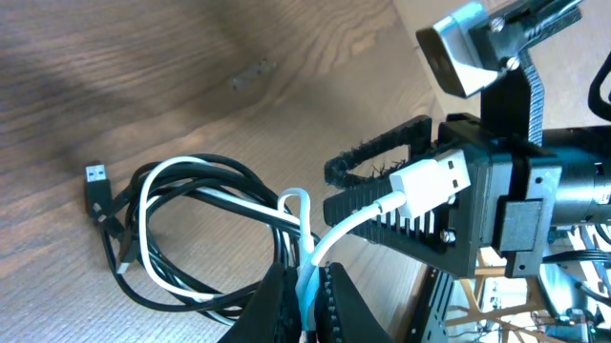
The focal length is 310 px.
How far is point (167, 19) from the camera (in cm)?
29.8
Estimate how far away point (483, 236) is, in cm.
14.4
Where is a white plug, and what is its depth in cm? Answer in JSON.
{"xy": [433, 179], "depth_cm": 13.9}
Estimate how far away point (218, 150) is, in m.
0.308
